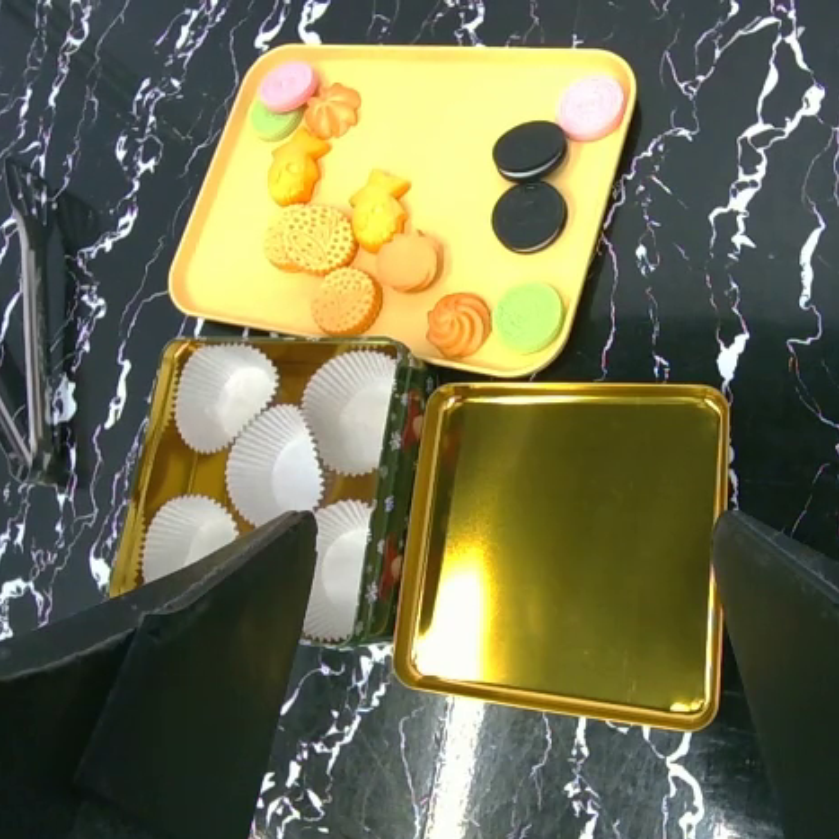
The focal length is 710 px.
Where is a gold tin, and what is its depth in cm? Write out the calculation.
Location: (557, 591)
Edges: (554, 710), (572, 385)
Size in the image = sqrt((572 - 554)^2 + (710 - 385)^2) = 325 px
Actual size ≈ 17.6 cm
Depth = focal length * actual size / size in the image = 710 * 17.6 / 325 = 38.4 cm
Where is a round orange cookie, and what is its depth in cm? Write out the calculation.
Location: (345, 304)
Edges: (321, 328), (370, 278)
Size in the image = sqrt((370 - 321)^2 + (328 - 278)^2) = 70 px
Actual size ≈ 4.5 cm
Depth = focal length * actual size / size in the image = 710 * 4.5 / 70 = 45.6 cm
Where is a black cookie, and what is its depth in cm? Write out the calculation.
Location: (530, 214)
Edges: (503, 242), (556, 189)
Size in the image = sqrt((556 - 503)^2 + (242 - 189)^2) = 75 px
Actual size ≈ 4.6 cm
Depth = focal length * actual size / size in the image = 710 * 4.6 / 75 = 43.5 cm
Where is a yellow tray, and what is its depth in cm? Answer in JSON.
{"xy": [437, 106], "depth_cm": 48.2}
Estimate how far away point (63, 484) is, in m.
0.510
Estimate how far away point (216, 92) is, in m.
0.558
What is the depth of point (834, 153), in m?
0.394
